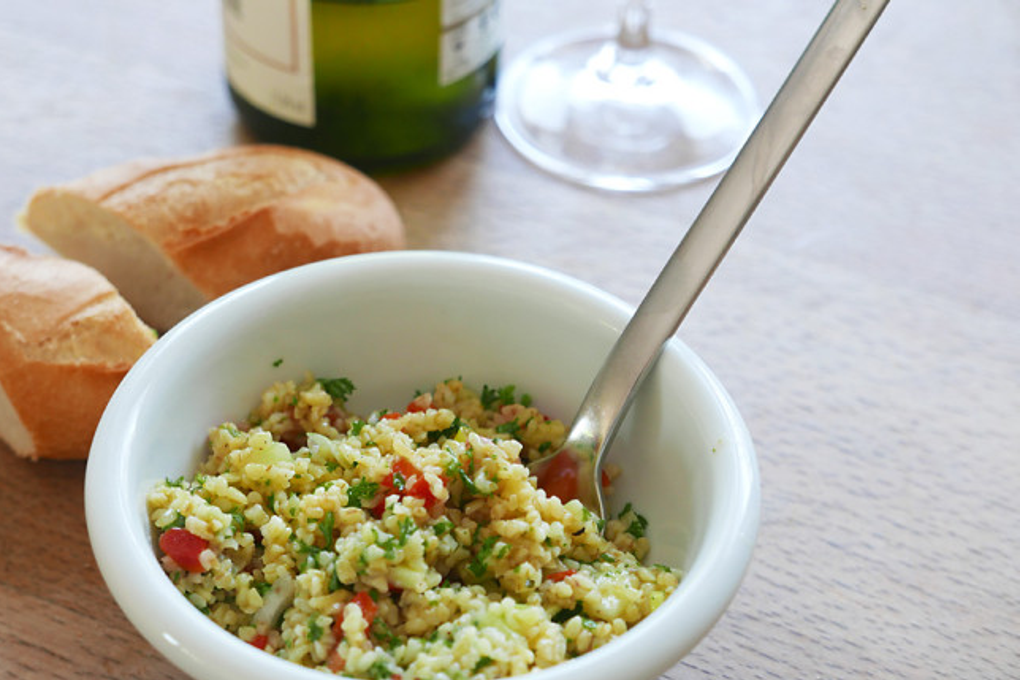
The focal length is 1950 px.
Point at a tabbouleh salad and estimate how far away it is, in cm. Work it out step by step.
Position in the image: (399, 538)
Opposite edges: (148, 500), (675, 580)
Size in pixels = √((675 - 148)² + (580 - 500)²) = 533 px
Physical size ≈ 11.2 cm
Depth = focal length × physical size / size in pixels = 1950 × 11.2 / 533 = 41.0 cm
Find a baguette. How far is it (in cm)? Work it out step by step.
Position in the image: (213, 222)
Opposite edges: (22, 225), (396, 210)
Size in pixels = √((396 - 22)² + (225 - 210)²) = 374 px
Physical size ≈ 10.0 cm
Depth = focal length × physical size / size in pixels = 1950 × 10.0 / 374 = 52.1 cm
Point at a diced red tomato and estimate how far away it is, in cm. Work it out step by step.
Position in the image: (409, 488)
Opposite edges: (379, 493), (428, 482)
Size in pixels = √((428 - 379)² + (493 - 482)²) = 50 px
Physical size ≈ 1.1 cm
Depth = focal length × physical size / size in pixels = 1950 × 1.1 / 50 = 42.9 cm
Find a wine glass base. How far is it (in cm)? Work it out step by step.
Position in the image: (631, 118)
Opposite edges: (498, 105), (757, 118)
Size in pixels = √((757 - 498)² + (118 - 105)²) = 259 px
Physical size ≈ 8.3 cm
Depth = focal length × physical size / size in pixels = 1950 × 8.3 / 259 = 62.5 cm
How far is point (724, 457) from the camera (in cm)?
41.5
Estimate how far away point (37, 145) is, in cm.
60.0
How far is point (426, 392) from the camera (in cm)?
47.3
